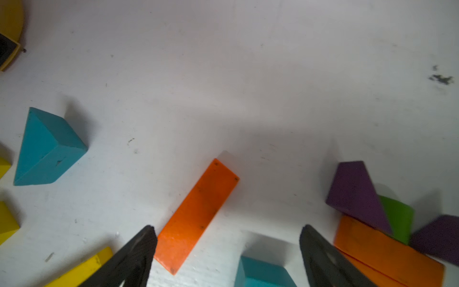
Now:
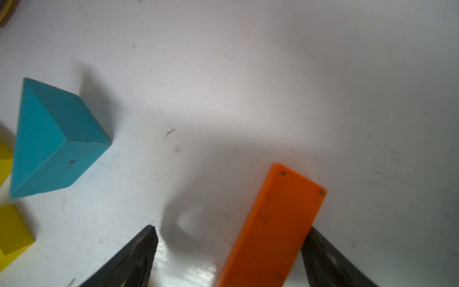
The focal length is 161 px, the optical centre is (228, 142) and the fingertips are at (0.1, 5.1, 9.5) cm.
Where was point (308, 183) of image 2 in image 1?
[229, 172]
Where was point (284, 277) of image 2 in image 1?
[204, 227]
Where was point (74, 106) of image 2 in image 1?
[61, 125]
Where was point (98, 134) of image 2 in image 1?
[78, 142]
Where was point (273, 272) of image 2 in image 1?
[198, 223]
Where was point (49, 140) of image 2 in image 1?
[45, 144]
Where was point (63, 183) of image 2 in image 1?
[50, 178]
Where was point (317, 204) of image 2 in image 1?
[233, 186]
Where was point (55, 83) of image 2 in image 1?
[47, 110]
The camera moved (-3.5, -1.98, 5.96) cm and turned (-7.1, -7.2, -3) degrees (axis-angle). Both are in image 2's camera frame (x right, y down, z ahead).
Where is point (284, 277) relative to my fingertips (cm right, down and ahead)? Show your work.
In image 1: (204, 227)
Lens distortion: small
Without the rotation = (204, 227) rotated by (7.1, 7.2, 3) degrees = (222, 201)
Disparity in y = 201 − 277 = -76 px
Pixels from centre = 201 − 142 = 59 px
Depth = (focal length × move down − pixels from centre × move ahead) / disparity = (161 × (-1.98) − 59 × 5.96) / (-76) = (-318.78 − 351.64) / (-76) = -670.42 / (-76) = 8.8 cm
Right of the camera ≈ 3.1 cm
Down from the camera ≈ 6.9 cm
Offset = (right, down, depth) − fingertips = (3.1, 6.9, 8.8) − (0.1, 5.1, 9.5) = (3.0, 1.8, -0.7) cm
Between the fingers? maybe
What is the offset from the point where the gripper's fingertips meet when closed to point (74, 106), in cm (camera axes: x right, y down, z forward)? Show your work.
In image 1: (61, 125)
Lens distortion: small
Without the rotation = (61, 125) rotated by (7.1, 7.2, 3) degrees = (97, 100)
Disparity in x = 97 − 74 = 23 px
Pixels from centre = 97 − 228 = -131 px
Depth = (focal length × move right − pixels from centre × move ahead) / disparity = (161 × (-3.5) − (-131) × 5.96) / 23 = (-563.5 − (-780.76)) / 23 = 217.26 / 23 = 9.4 cm
Right of the camera ≈ -9.0 cm
Down from the camera ≈ -1.9 cm
Offset = (right, down, depth) − fingertips = (-9.0, -1.9, 9.4) − (0.1, 5.1, 9.5) = (-9.1, -7.0, -0.1) cm
Between the fingers? no
